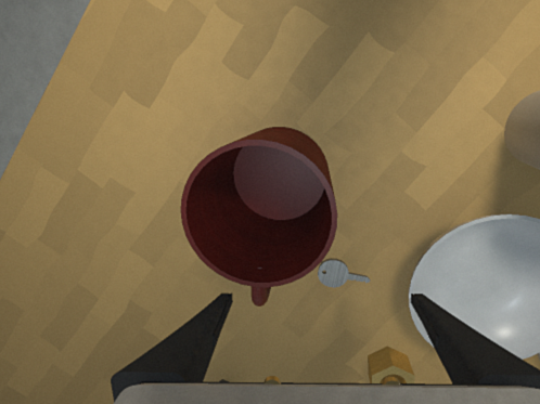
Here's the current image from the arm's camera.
Operator: The bowl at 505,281 right of the gripper?
Robot: Yep
Operator: gripper to the key: go left or go right?
Robot: I'd say right.
Operator: How far should you strafe to line up with the point at 534,290?
Robot: Approximately 0.189 metres right.
Operator: The nut relative to the end effector axis, up/down, as seen from the wrist camera?
Robot: Estimate: 0.135 metres down.
Operator: how far forward along the gripper's pointing direction is the bowl relative to the finger tips
Robot: 0.097 metres more.
Operator: Distance of the mug at 261,209 from the gripper fingertips?
Robot: The gap is 0.112 metres.
